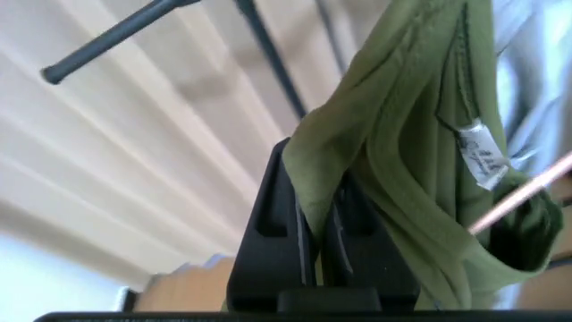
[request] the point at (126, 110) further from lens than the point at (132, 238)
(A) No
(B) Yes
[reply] (A)
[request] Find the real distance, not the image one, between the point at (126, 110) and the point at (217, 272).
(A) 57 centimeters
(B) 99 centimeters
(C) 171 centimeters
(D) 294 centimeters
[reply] (B)
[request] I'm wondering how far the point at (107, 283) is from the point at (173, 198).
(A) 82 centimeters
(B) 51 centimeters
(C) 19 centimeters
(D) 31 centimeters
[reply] (A)
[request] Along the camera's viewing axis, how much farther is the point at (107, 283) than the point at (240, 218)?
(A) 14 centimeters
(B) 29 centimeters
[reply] (B)
